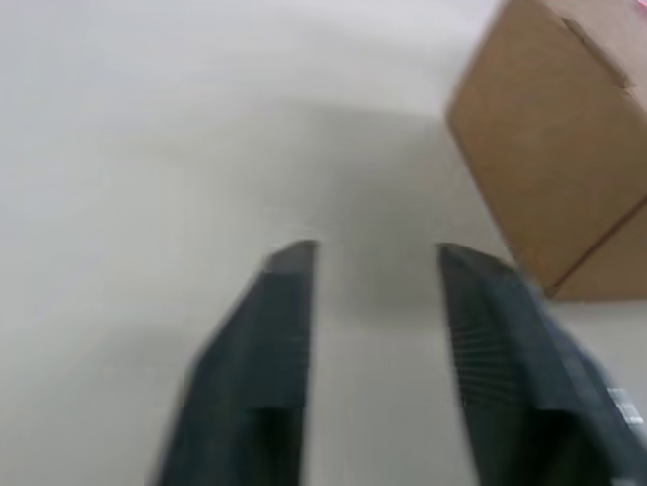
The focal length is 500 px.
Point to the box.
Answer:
(582, 164)

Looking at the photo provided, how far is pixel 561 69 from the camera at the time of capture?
5.46 inches

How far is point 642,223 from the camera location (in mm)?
119

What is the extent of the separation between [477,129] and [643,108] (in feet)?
0.224

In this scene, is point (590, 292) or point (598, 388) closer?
point (598, 388)

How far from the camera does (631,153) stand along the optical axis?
116 millimetres

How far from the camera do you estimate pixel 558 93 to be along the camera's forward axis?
139 millimetres

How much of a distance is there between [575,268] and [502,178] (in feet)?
0.142

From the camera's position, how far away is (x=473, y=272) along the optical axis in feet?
0.255

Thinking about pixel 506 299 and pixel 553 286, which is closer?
pixel 506 299

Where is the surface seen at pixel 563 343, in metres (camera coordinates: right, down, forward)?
(0.032, 0.013, 0.064)

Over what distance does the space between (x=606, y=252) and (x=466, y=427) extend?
7.7cm

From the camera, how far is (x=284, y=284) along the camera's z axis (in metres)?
0.076

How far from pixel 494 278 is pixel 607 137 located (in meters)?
0.074

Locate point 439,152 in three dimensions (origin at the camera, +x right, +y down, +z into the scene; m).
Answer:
(0.043, -0.033, 0.179)

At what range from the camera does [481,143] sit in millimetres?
176

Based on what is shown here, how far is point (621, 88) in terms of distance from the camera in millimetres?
120
